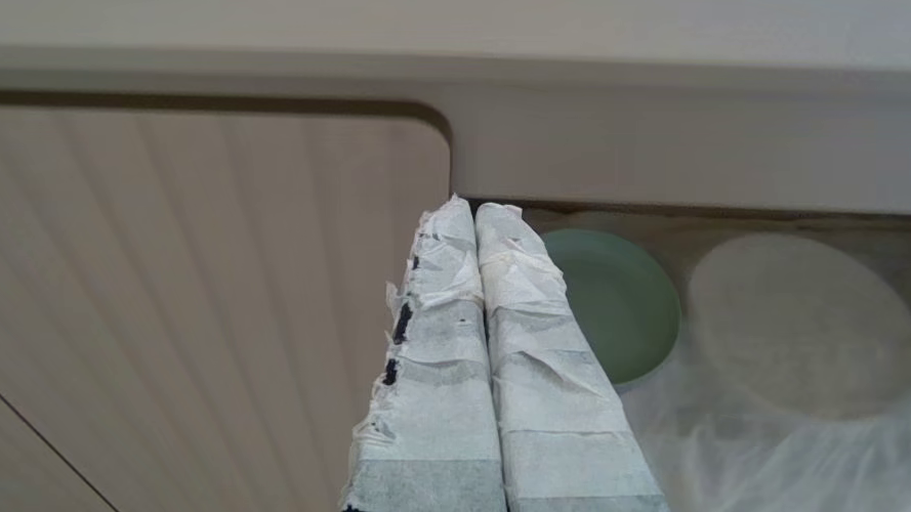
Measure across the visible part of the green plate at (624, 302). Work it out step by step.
True size ≈ 17.3 cm
Opposite edges: (588, 229), (657, 367)
Size in pixels = √((657 - 588)² + (367 - 229)²) = 154 px
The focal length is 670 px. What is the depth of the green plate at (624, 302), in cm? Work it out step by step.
Distance = focal length × true size / size in pixels = 670 × 17.3 / 154 = 75.3 cm
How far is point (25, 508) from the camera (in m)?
0.836
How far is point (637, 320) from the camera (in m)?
0.717
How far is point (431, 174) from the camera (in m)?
0.355
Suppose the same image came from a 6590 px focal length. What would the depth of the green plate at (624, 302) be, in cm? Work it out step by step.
Distance = focal length × true size / size in pixels = 6590 × 17.3 / 154 = 740.3 cm
